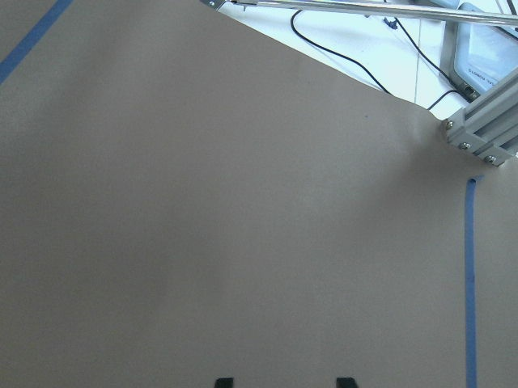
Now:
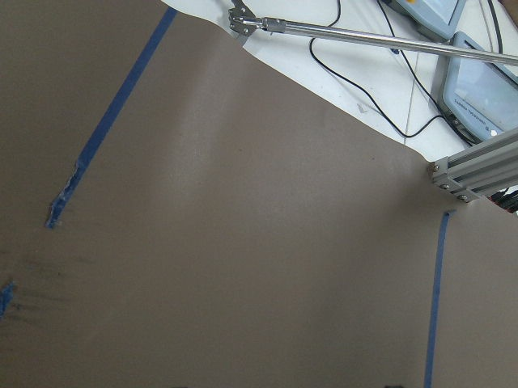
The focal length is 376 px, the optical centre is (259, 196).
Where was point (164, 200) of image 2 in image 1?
[76, 161]
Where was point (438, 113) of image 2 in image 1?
[451, 88]
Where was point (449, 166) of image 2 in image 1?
[466, 117]
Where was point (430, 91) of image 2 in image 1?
[439, 65]
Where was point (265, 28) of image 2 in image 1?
[234, 1]
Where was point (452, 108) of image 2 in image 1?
[467, 79]
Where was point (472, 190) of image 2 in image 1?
[501, 146]
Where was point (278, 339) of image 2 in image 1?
[239, 344]
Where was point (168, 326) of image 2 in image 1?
[70, 326]
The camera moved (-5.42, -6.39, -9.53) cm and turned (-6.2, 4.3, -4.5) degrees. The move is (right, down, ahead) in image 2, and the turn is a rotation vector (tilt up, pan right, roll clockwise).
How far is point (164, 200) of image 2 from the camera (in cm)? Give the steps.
In image 1: (76, 161)
Lens distortion: small
Corrected for the turn = (76, 161) rotated by (6.2, -4.3, 4.5) degrees = (41, 101)
Disparity in x = 41 - 164 = -123 px
Pixels from centre = 41 - 259 = -218 px
Depth = (focal length × move right - pixels from centre × move ahead) / disparity = (376 × (-5.42) - (-218) × (-9.53)) / (-123) = (-2037.92 - 2077.54) / (-123) = -4115.46 / (-123) = 33.5 cm
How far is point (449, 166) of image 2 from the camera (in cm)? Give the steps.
In image 1: (466, 117)
Lens distortion: small
Corrected for the turn = (466, 117) rotated by (6.2, -4.3, 4.5) degrees = (442, 93)
Disparity in y = 93 - 166 = -73 px
Pixels from centre = 93 - 196 = -103 px
Depth = (focal length × move down - pixels from centre × move ahead) / disparity = (376 × (-6.39) - (-103) × (-9.53)) / (-73) = (-2402.64 - 981.59) / (-73) = -3384.23 / (-73) = 46.4 cm
